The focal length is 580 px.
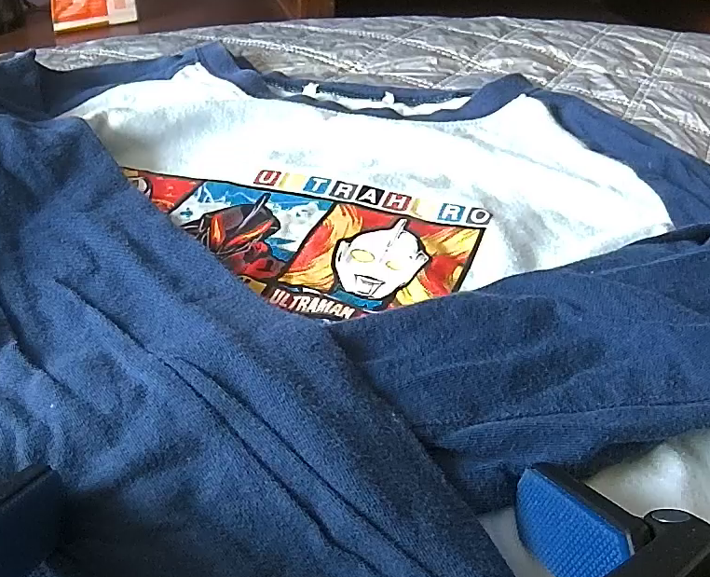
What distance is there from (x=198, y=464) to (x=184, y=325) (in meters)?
0.039

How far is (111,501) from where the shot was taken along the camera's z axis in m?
0.115

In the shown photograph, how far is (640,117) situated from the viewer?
0.311 metres

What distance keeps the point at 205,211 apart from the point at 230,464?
0.110 meters

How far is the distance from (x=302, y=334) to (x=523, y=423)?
0.180 ft

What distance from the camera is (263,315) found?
15.1 centimetres

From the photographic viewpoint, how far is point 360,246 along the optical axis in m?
0.194

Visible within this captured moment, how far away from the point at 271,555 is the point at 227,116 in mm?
194

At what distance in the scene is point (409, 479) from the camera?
0.121 m

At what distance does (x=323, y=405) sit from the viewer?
129 mm

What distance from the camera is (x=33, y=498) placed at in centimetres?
10.1

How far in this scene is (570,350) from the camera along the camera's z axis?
0.499ft

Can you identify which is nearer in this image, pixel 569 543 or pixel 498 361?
pixel 569 543

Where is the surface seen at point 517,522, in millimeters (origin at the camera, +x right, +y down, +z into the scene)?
(37, 51, 129)

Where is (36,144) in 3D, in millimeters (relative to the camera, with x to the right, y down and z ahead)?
(-121, -57, 214)

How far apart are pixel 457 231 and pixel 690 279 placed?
77mm

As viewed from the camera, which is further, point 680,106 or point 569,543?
point 680,106

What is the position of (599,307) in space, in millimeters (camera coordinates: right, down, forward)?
(67, 5, 163)

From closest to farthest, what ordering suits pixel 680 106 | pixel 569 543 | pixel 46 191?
1. pixel 569 543
2. pixel 46 191
3. pixel 680 106

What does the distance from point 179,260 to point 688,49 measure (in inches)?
17.85

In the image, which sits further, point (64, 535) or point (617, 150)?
point (617, 150)

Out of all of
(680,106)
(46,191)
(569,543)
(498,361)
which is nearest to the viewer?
(569,543)

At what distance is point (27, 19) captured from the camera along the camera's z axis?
107.9cm
